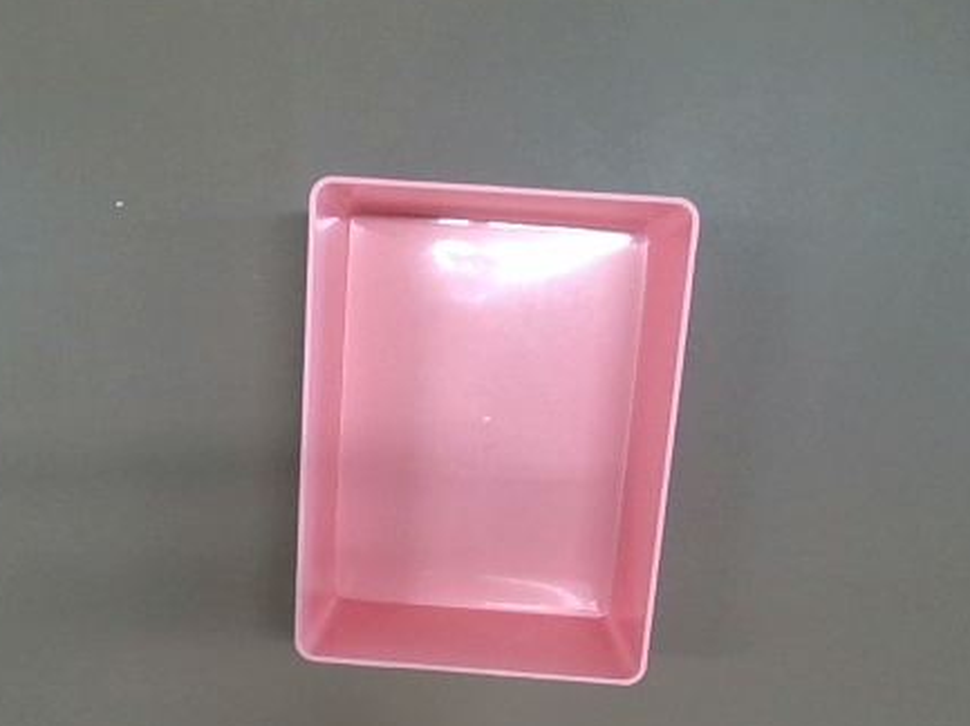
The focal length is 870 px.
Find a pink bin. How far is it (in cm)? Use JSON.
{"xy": [487, 637], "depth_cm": 64.8}
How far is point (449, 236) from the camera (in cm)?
63.5
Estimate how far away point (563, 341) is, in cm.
64.7
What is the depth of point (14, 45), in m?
0.622
